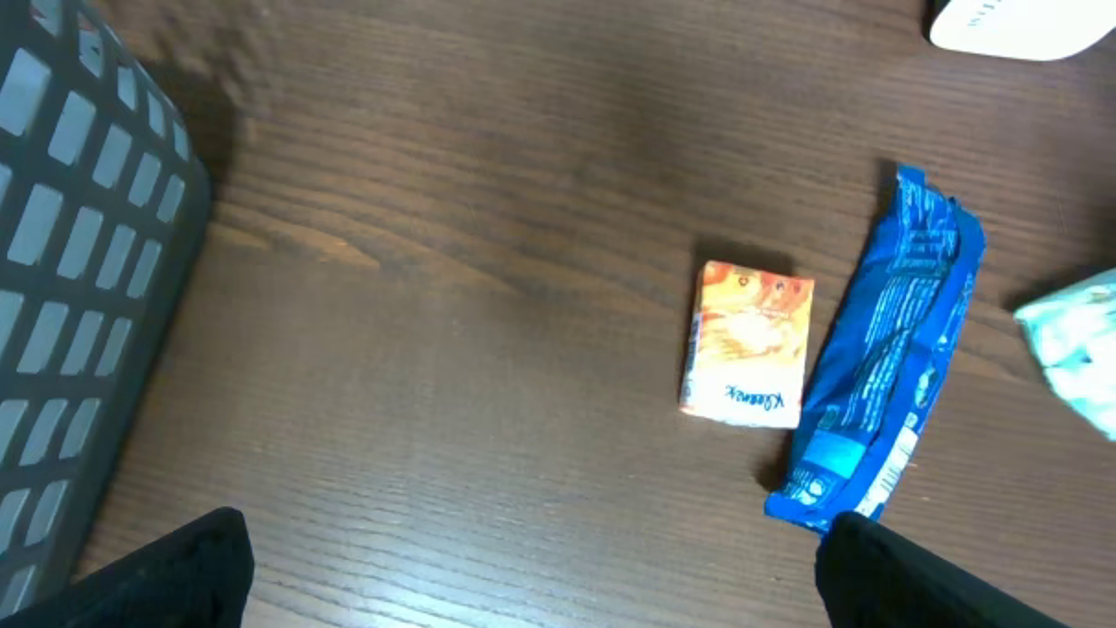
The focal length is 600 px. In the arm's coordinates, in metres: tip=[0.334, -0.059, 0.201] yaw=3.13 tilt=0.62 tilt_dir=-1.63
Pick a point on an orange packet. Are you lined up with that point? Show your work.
Orange packet: at (750, 328)
Going straight down, the gripper lands at: (515, 469)
Offset right in the image: about 0.111 m
Offset up in the image: about 0.068 m
Image right, in the arm's axes = (cos(yaw), sin(yaw)) = (cos(3.13), sin(3.13)) = (-1.000, 0.012)
Image up, in the arm's axes = (-sin(yaw), cos(yaw)) = (-0.012, -1.000)
Move = offset right * image right + offset up * image up = 0.111 * (-1.000, 0.012) + 0.068 * (-0.012, -1.000) = (-0.112, -0.067) m
Target = tip + move = (0.334, -0.059) + (-0.112, -0.067) = (0.222, -0.126) m
Length of the move = sqrt((-0.112)^2 + (-0.067)^2) = 0.131 m
Lined up (within 0.02 m)? 0.131 >= 0.02, so no
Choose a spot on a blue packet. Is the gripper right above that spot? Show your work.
Blue packet: at (881, 371)
Going straight down, the gripper lands at: (515, 469)
Offset right in the image: about 0.173 m
Offset up in the image: about 0.049 m
Image right, in the arm's axes = (cos(yaw), sin(yaw)) = (cos(3.13), sin(3.13)) = (-1.000, 0.012)
Image up, in the arm's axes = (-sin(yaw), cos(yaw)) = (-0.012, -1.000)
Move = offset right * image right + offset up * image up = 0.173 * (-1.000, 0.012) + 0.049 * (-0.012, -1.000) = (-0.174, -0.047) m
Target = tip + move = (0.334, -0.059) + (-0.174, -0.047) = (0.160, -0.106) m
Length of the move = sqrt((-0.174)^2 + (-0.047)^2) = 0.180 m
Lined up (within 0.02 m)? 0.180 >= 0.02, so no
